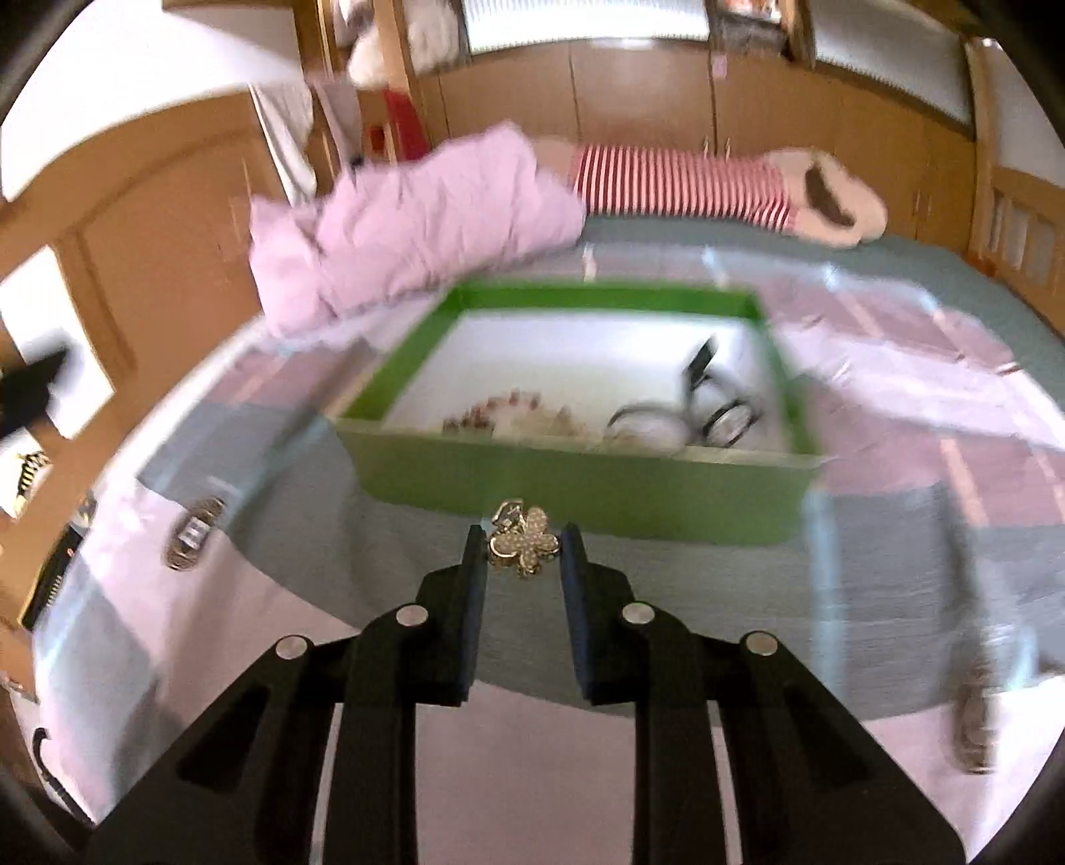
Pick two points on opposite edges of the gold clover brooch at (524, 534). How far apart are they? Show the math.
Physical size ≈ 2.0 cm
Endpoints: (509, 566), (538, 506)
Apparent size = √((538 − 509)² + (566 − 506)²) = 67 px
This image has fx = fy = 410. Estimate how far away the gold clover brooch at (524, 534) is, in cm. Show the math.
Distance from the camera = focal length × physical size / apparent size = 410 × 2.0 / 67 = 12.2 cm
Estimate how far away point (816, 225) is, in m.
0.616
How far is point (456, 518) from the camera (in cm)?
25.6
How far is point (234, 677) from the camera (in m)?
0.170
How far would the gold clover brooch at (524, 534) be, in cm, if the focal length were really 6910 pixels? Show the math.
Distance from the camera = focal length × physical size / apparent size = 6910 × 2.0 / 67 = 206.3 cm
